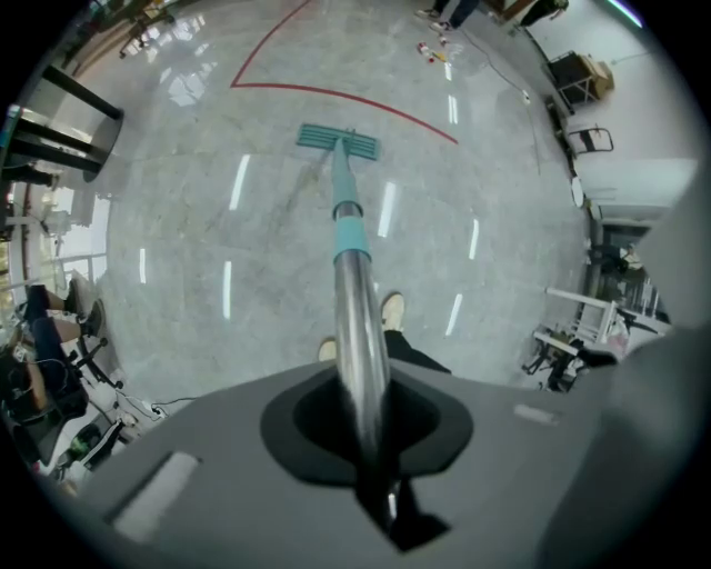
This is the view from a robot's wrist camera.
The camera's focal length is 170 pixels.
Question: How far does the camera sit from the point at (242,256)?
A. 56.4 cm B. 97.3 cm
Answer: A.

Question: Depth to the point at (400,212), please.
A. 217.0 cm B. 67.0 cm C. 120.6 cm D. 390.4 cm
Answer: B.

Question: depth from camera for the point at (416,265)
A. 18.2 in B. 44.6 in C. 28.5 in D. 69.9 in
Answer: C.

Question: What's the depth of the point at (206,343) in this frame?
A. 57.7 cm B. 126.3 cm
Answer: A.

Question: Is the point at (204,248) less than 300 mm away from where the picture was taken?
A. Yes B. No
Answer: B.

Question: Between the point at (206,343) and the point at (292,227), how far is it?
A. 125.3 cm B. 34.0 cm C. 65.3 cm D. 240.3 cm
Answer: C.

